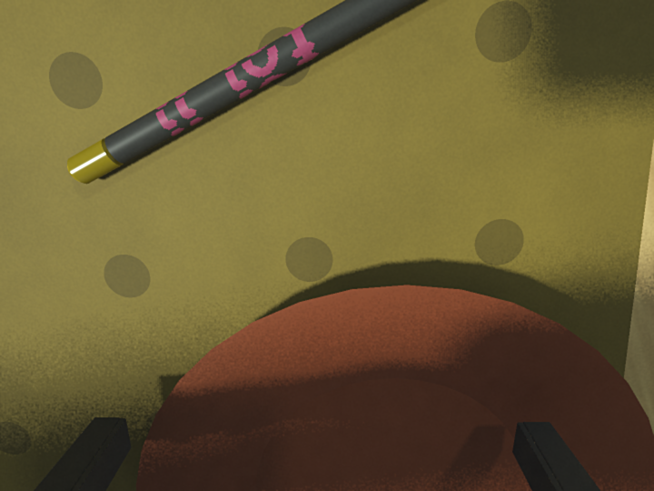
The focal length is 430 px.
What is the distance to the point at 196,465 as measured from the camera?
123 millimetres

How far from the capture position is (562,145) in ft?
0.344

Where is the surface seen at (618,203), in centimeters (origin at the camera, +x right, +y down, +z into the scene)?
(7.4, -1.1, 10.9)

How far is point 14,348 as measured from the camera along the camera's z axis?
0.411 feet

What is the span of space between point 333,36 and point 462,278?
69mm

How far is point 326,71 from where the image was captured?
0.101 m

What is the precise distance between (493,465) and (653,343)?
5.8 centimetres

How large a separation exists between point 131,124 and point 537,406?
127 millimetres

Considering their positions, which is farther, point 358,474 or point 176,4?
point 358,474

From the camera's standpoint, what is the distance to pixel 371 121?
10.4 cm

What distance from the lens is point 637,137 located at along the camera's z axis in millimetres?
104

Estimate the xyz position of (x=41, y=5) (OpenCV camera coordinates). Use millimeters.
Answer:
(-65, -55, 98)

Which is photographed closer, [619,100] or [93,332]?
[619,100]

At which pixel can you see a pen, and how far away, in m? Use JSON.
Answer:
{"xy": [231, 85], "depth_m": 0.095}

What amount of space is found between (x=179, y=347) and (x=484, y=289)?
3.46 inches

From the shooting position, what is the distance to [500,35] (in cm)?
9.8

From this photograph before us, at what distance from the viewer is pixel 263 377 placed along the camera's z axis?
0.372 ft
